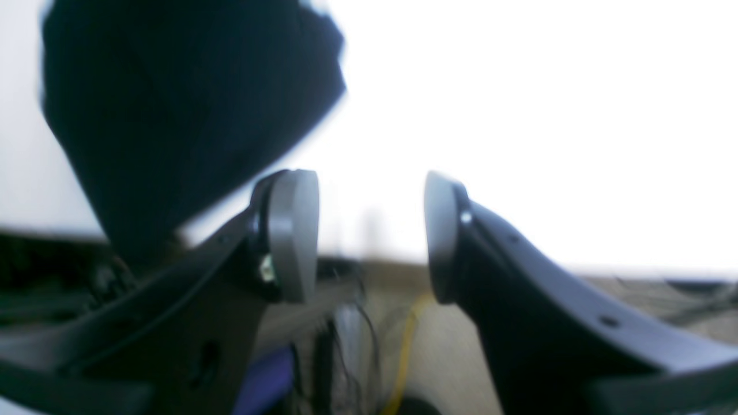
[request] Measured from the camera, is the T-shirt at x=173, y=110 farther than the spot at pixel x=399, y=396?
[reply] No.
